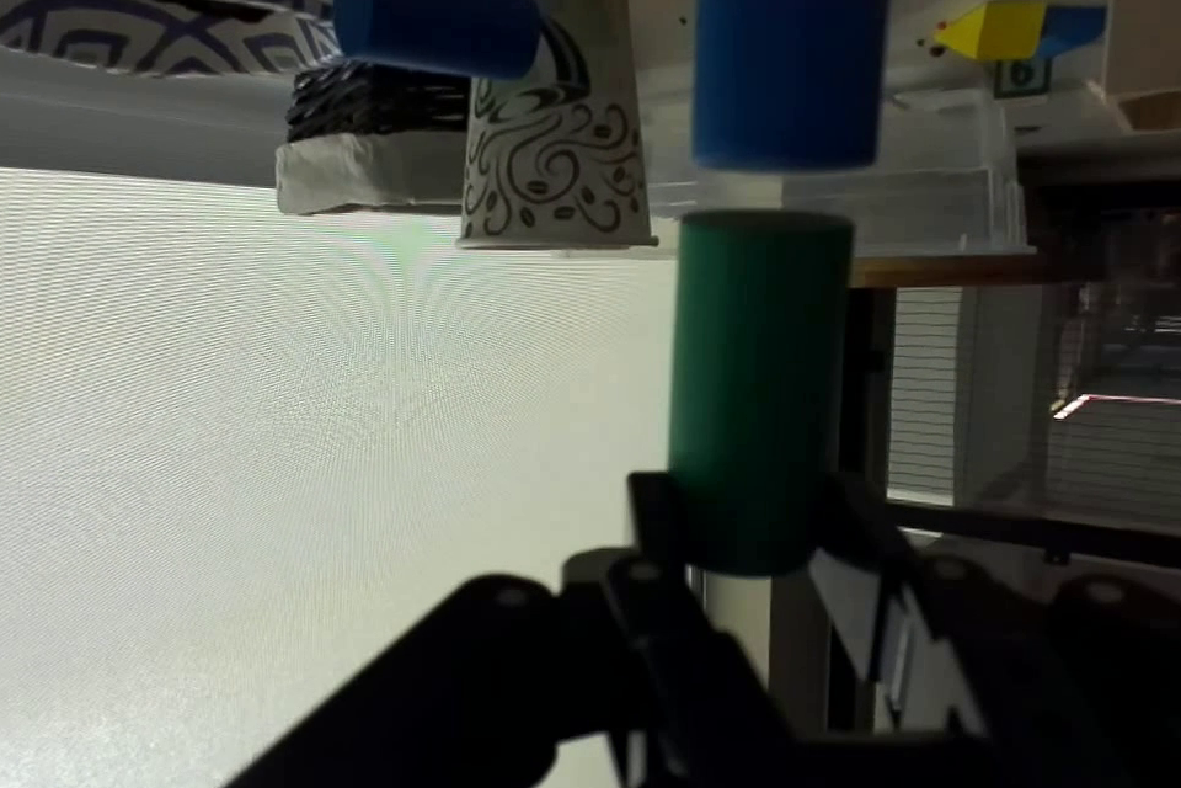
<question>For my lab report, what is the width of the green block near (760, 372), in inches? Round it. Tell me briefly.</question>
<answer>Measured across, the green block near (760, 372) comes to 1 in.</answer>
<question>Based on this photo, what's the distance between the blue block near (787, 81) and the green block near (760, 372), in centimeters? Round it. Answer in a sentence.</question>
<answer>The blue block near (787, 81) and the green block near (760, 372) are 4 cm apart.</answer>
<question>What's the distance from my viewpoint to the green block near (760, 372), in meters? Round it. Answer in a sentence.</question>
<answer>The camera is separated from the green block near (760, 372) by 0.14 m.</answer>
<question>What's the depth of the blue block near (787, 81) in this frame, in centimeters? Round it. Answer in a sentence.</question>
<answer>Seen from the camera, the blue block near (787, 81) lies at a depth of 13 cm.</answer>
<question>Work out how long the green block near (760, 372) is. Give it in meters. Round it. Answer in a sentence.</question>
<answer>In the real world, the longest dimension of the green block near (760, 372) is about 0.06 m.</answer>
